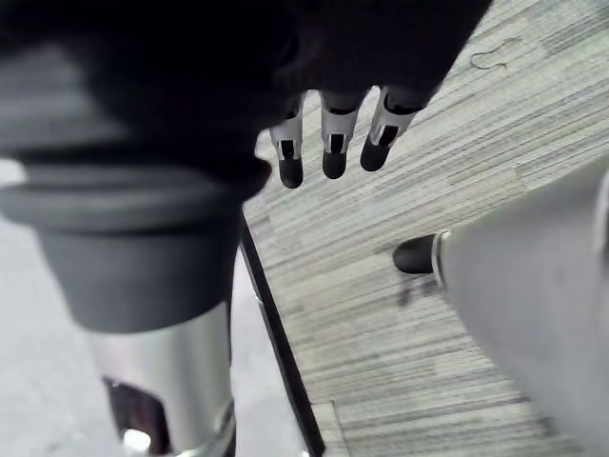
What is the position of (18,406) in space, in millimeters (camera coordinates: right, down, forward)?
(-317, 190, 323)

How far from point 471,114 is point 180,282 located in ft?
2.27

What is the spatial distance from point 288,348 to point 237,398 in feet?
0.66

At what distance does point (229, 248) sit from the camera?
76 mm

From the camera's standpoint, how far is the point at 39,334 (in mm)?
360

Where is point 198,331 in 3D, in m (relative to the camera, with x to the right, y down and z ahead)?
(-0.025, 0.024, 0.075)

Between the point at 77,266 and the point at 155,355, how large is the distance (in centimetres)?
2.8

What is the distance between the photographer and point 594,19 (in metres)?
0.50

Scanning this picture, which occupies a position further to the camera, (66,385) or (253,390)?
(253,390)

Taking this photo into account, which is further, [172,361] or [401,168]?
[401,168]

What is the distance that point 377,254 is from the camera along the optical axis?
25.32 inches

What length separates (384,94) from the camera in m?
0.11

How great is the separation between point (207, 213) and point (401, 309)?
0.63 m

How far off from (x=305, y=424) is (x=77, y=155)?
78.4cm

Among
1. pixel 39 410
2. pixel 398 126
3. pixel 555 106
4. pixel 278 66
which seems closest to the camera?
pixel 278 66

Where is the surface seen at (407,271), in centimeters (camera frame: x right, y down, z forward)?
(23.6, 6.8, 60.7)

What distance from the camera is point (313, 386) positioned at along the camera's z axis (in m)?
0.70

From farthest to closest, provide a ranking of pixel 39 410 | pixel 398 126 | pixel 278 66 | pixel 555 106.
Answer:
pixel 555 106 > pixel 39 410 > pixel 398 126 > pixel 278 66

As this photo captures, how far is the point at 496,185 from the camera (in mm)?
559

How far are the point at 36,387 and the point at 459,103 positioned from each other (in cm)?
82.4

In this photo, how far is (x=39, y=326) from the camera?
36.3cm

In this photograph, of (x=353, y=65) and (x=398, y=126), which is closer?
(x=353, y=65)

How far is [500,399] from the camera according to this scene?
0.53 meters
